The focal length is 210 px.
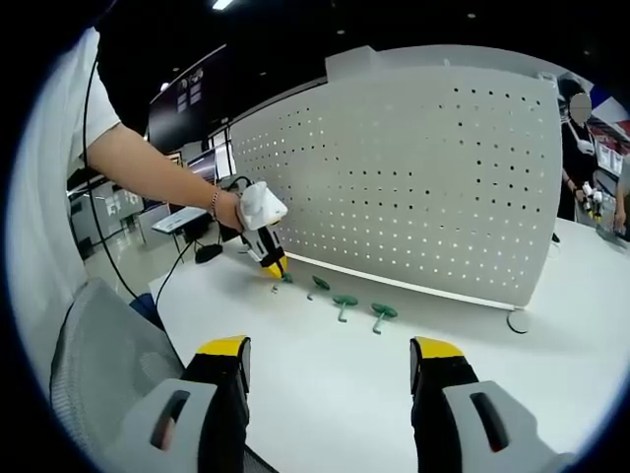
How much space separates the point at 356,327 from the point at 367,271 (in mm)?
135

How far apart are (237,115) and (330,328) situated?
17.364 feet

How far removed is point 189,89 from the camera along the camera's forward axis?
53.2 centimetres

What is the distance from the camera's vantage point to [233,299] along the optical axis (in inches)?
15.19

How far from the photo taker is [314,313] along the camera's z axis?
0.332 metres

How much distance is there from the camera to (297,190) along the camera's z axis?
1.401 ft

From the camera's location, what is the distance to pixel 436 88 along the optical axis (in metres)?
0.200

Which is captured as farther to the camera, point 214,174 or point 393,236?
point 214,174

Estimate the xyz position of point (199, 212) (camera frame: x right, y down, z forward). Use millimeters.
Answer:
(-526, -123, 736)

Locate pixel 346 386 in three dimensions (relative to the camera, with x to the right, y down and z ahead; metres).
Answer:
(0.022, 0.172, 0.204)

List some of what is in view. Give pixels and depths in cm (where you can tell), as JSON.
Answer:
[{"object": "white table", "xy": [325, 395], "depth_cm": 19.5}, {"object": "grey mesh chair", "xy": [98, 355]}]

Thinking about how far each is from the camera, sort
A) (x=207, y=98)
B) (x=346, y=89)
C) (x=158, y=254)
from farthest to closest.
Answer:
(x=158, y=254) > (x=207, y=98) > (x=346, y=89)

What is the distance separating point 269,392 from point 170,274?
516mm

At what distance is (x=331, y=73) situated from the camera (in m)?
2.328

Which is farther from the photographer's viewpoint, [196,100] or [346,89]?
[196,100]

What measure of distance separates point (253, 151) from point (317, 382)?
50.0cm

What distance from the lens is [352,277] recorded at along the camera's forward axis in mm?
418

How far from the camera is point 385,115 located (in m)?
0.264
